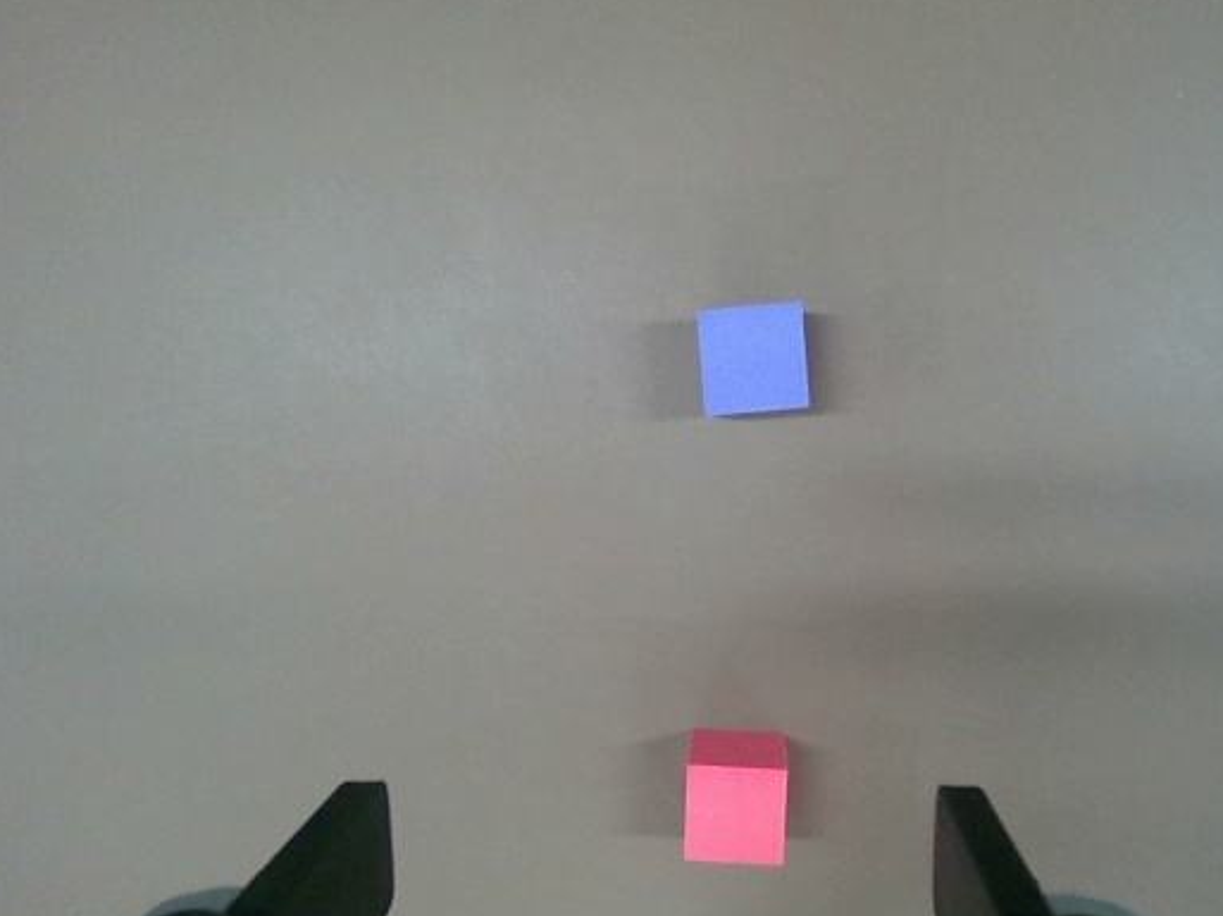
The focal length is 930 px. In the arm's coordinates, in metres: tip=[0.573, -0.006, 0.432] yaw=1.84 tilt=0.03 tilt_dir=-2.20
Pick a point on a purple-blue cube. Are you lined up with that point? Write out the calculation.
Purple-blue cube: at (756, 361)
Spot straight below the gripper: (719, 543)
Gap right in the picture ~ 0.025 m
Gap up in the picture ~ 0.111 m
Picture right, in the arm's axes = (cos(yaw), sin(yaw)) = (cos(1.84), sin(1.84)) = (-0.266, 0.964)
Picture up, in the arm's axes = (-sin(yaw), cos(yaw)) = (-0.964, -0.266)
Move = gap right * picture right + gap up * picture up = 0.025 * (-0.266, 0.964) + 0.111 * (-0.964, -0.266) = (-0.114, -0.005) m
New position = tip + move = (0.573, -0.006) + (-0.114, -0.005) = (0.459, -0.011) m
Distance to move = sqrt((-0.114)**2 + (-0.005)**2) = 0.114 m
Lined up (within 0.02 m)? 0.114 >= 0.02, so no
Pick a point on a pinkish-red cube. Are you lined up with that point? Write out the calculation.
Pinkish-red cube: at (737, 795)
Spot straight below the gripper: (719, 543)
Gap right in the picture ~ 0.009 m
Gap up in the picture ~ -0.148 m
Picture right, in the arm's axes = (cos(yaw), sin(yaw)) = (cos(1.84), sin(1.84)) = (-0.266, 0.964)
Picture up, in the arm's axes = (-sin(yaw), cos(yaw)) = (-0.964, -0.266)
Move = gap right * picture right + gap up * picture up = 0.009 * (-0.266, 0.964) + (-0.148) * (-0.964, -0.266) = (0.140, 0.048) m
New position = tip + move = (0.573, -0.006) + (0.140, 0.048) = (0.713, 0.042) m
Distance to move = sqrt(0.140**2 + 0.048**2) = 0.148 m
Lined up (within 0.02 m)? 0.148 >= 0.02, so no
